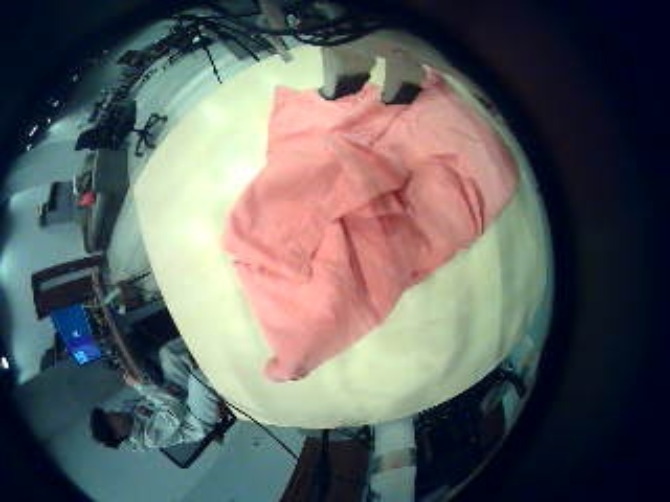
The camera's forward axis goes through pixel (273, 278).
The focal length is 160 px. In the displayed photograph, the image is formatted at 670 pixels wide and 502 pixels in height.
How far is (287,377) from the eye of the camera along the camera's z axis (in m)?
0.109

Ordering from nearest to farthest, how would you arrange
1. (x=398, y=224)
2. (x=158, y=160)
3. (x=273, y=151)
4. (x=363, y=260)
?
(x=398, y=224) → (x=363, y=260) → (x=273, y=151) → (x=158, y=160)

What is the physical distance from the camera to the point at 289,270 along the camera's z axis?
11.9 cm

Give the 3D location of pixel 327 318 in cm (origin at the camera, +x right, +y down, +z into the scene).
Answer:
(4.1, 3.1, 11.5)

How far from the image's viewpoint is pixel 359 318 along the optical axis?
126 millimetres

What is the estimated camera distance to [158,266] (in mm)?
323

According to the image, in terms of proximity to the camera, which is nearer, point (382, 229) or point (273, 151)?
point (382, 229)

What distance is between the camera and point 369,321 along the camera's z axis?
0.429ft

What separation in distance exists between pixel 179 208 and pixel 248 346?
0.291 metres

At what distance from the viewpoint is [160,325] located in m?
1.494

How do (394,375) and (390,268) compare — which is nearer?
(390,268)

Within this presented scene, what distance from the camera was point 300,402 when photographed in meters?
0.257

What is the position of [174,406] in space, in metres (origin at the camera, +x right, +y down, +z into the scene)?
(-0.580, 0.754, 0.642)

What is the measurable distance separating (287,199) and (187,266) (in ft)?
0.807

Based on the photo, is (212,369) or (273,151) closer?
(273,151)

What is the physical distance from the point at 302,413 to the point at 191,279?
0.360 metres

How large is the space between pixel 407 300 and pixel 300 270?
0.152 meters

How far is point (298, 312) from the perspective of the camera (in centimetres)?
12.1

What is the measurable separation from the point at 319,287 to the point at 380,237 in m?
0.071

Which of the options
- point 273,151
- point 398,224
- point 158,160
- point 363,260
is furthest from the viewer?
point 158,160

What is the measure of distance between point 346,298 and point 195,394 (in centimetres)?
97.0

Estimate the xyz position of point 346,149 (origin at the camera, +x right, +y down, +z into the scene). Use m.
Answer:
(0.055, -0.098, 0.090)

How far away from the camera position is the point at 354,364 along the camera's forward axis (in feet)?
0.655
